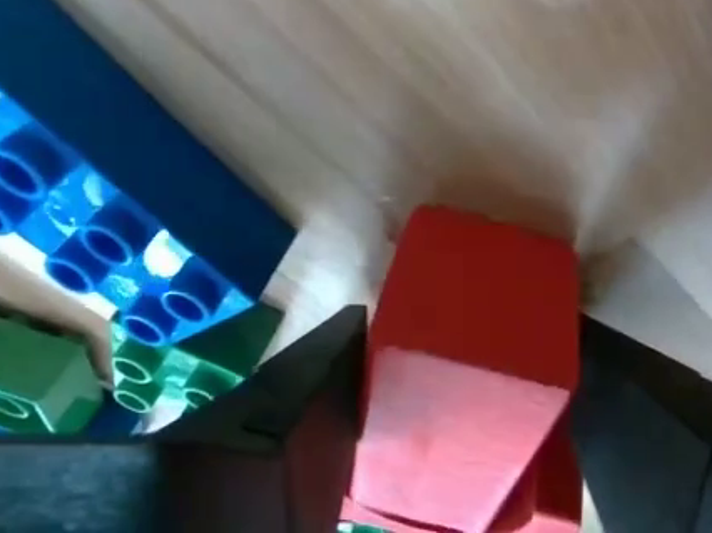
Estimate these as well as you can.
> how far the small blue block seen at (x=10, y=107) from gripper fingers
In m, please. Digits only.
0.084
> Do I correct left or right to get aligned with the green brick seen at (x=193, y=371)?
left
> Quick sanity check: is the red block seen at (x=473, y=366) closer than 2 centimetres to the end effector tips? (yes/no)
no
